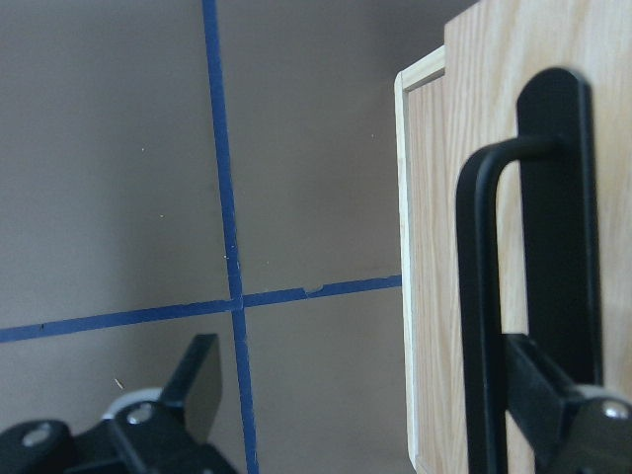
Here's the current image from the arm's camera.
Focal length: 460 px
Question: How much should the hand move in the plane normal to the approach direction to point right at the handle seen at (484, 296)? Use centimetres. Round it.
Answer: 4 right, 2 up

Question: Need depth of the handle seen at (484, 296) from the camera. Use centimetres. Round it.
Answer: 14

